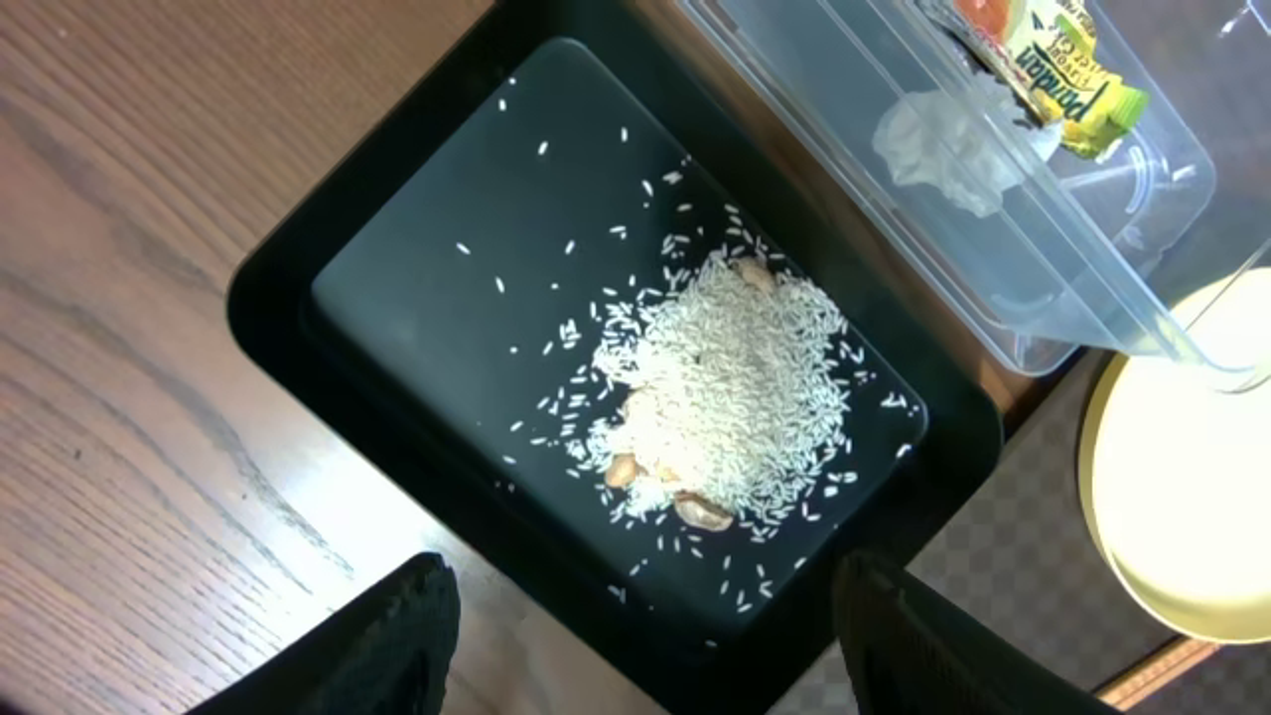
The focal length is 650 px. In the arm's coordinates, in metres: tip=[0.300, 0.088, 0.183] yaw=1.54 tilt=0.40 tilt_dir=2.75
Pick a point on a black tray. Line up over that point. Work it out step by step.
Black tray: at (281, 320)
Spot straight below the gripper: (571, 399)
Gap right in the picture ~ -0.116 m
Gap up in the picture ~ 0.033 m
Picture right, in the arm's axes = (cos(yaw), sin(yaw)) = (cos(1.54), sin(1.54)) = (0.031, 1.000)
Picture up, in the arm's axes = (-sin(yaw), cos(yaw)) = (-1.000, 0.031)
Move = gap right * picture right + gap up * picture up = -0.116 * (0.031, 1.000) + 0.033 * (-1.000, 0.031) = (-0.037, -0.115) m
New position = tip + move = (0.300, 0.088) + (-0.037, -0.115) = (0.263, -0.027) m
Length of the move = sqrt((-0.037)**2 + (-0.115)**2) = 0.121 m
Lined up to begin with (within 0.02 m)? 0.121 >= 0.02, so no
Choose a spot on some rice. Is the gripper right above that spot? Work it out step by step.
Rice: at (725, 388)
Spot straight below the gripper: (571, 399)
Gap right in the picture ~ 0.069 m
Gap up in the picture ~ 0.005 m
Picture right, in the arm's axes = (cos(yaw), sin(yaw)) = (cos(1.54), sin(1.54)) = (0.031, 1.000)
Picture up, in the arm's axes = (-sin(yaw), cos(yaw)) = (-1.000, 0.031)
Move = gap right * picture right + gap up * picture up = 0.069 * (0.031, 1.000) + 0.005 * (-1.000, 0.031) = (-0.003, 0.069) m
New position = tip + move = (0.300, 0.088) + (-0.003, 0.069) = (0.297, 0.157) m
Length of the move = sqrt((-0.003)**2 + 0.069**2) = 0.069 m
Lined up (within 0.02 m)? 0.069 >= 0.02, so no
